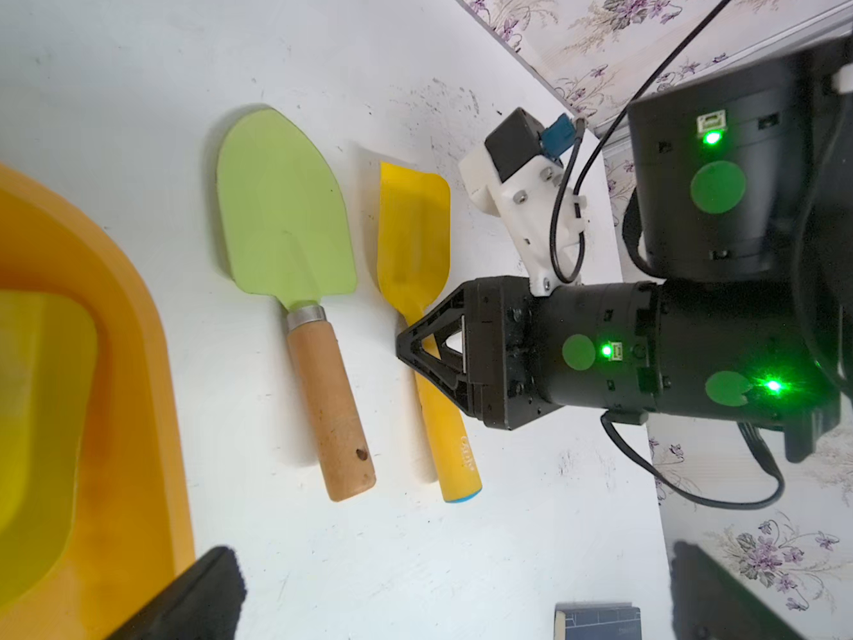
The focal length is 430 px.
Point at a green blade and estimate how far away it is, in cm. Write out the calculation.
Location: (281, 198)
Opposite edges: (266, 108), (298, 304)
Size in pixels = √((298 - 266)² + (304 - 108)²) = 199 px
Actual size ≈ 10.0 cm
Depth = focal length × actual size / size in pixels = 430 × 10.0 / 199 = 21.6 cm
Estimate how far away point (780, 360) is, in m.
0.145
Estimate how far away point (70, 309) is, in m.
0.126
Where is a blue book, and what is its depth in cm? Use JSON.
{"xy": [597, 635], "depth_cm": 40.4}
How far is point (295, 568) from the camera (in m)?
0.207
